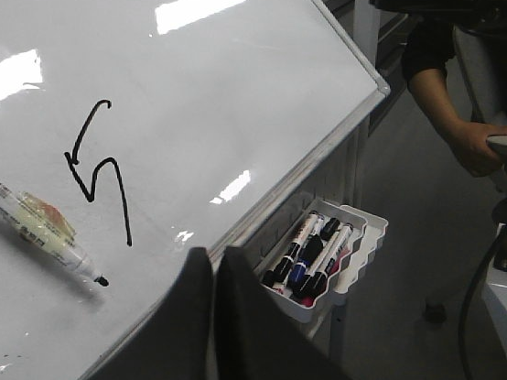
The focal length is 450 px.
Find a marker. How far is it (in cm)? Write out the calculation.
Location: (37, 222)
Endpoints: (20, 234), (43, 201)
Size in pixels = sqrt((43 - 20)^2 + (234 - 201)^2) = 40 px
Physical size: about 2.9 cm
Distance from the camera = focal length * physical size / size in pixels = 450 * 2.9 / 40 = 32.6 cm
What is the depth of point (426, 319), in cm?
132.2
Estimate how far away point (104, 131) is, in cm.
37.9
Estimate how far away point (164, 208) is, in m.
0.383
